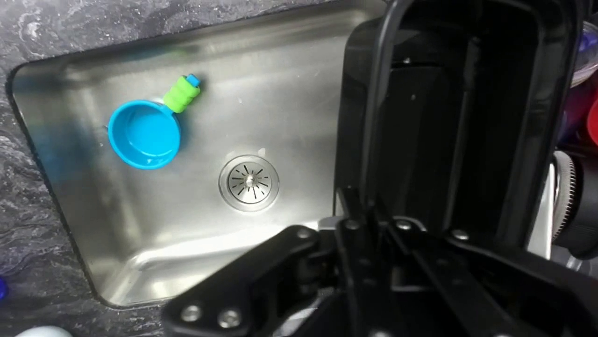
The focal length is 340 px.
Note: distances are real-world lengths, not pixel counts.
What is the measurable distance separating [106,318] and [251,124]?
1.345 ft

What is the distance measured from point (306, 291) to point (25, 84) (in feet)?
1.85

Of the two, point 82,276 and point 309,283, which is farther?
point 82,276

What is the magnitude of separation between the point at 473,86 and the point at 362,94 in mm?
120

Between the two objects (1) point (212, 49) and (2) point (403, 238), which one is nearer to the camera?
(2) point (403, 238)

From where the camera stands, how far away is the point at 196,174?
65.3 centimetres

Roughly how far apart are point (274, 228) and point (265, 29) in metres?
0.37

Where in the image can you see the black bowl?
(420, 154)

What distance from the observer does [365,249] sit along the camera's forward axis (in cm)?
10.6

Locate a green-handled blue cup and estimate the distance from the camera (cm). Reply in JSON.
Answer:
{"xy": [145, 136], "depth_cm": 61.3}

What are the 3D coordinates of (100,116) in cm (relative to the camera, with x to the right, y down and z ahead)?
(-35.0, -9.5, 60.6)

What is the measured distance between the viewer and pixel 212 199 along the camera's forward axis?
66.9 cm

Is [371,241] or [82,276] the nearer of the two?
[371,241]

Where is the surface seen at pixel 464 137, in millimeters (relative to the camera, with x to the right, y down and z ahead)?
(116, -23, 240)

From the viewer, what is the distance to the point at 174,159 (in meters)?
0.64

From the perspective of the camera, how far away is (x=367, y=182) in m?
0.15

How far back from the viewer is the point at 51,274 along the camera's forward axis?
54.3 cm

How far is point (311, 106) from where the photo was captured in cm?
61.2

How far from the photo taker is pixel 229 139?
63.1cm

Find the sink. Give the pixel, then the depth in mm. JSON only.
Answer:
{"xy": [201, 224], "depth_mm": 686}
